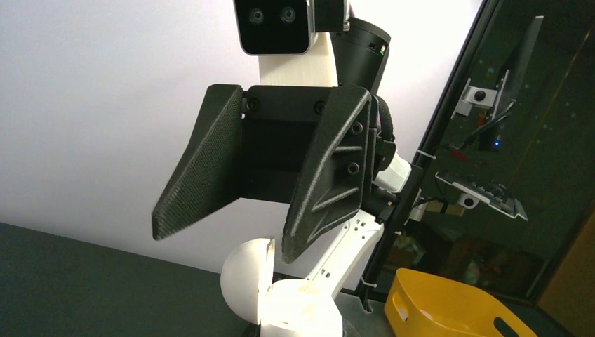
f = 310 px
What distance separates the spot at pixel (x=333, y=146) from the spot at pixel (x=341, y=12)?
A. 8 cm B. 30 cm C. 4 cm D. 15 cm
A. 8 cm
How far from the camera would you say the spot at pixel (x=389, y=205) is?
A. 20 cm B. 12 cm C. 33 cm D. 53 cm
D. 53 cm
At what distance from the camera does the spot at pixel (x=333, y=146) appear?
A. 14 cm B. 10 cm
A. 14 cm
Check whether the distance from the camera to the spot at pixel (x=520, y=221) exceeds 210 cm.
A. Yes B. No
A. Yes
